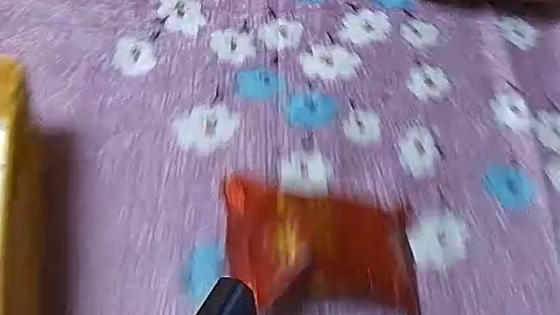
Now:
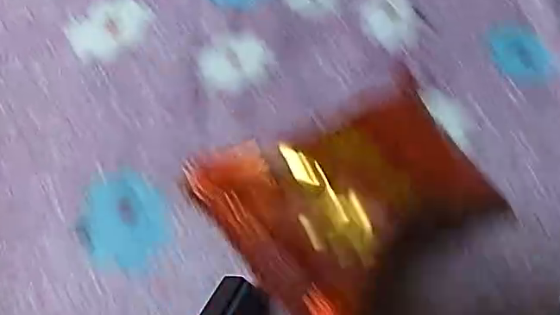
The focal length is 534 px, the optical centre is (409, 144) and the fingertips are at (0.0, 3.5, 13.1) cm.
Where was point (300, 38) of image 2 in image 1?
[353, 160]
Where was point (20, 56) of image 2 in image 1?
[128, 135]
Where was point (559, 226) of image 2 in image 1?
[523, 312]
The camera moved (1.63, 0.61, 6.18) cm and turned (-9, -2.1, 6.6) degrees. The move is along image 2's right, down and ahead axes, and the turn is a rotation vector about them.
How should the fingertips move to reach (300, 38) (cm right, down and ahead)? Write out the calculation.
In image 1: (353, 160)
Lens distortion: small
Without the rotation = (353, 160) rotated by (9, 2.1, -6.6) degrees = (370, 81)
Shift in x = 370 − 300 = 70 px
Pixels from centre = 370 − 409 = -39 px
Depth = (focal length × move right − pixels from centre × move ahead) / shift = (534 × 1.63 − (-39) × 6.18) / 70 = (870.42 − (-241.02)) / 70 = 1111.44 / 70 = 15.9 cm
Right of the camera ≈ -3.3 cm
Down from the camera ≈ -3.3 cm
Offset = (right, down, depth) − fingertips = (-3.3, -3.3, 15.9) − (0.0, 3.5, 13.1) = (-3.3, -6.8, 2.8) cm
Would closing now pinch that exact spot? no
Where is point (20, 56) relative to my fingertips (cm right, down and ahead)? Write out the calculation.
In image 1: (128, 135)
Lens distortion: too large to triangulate
Depth by eye ≈ 13.2 cm
Right of the camera ≈ -12.1 cm
Down from the camera ≈ -2.8 cm
Offset = (right, down, depth) − fingertips = (-12.1, -2.8, 13.2) − (0.0, 3.5, 13.1) = (-12.1, -6.3, 0.1) cm
Would closing now pinch that exact spot? no
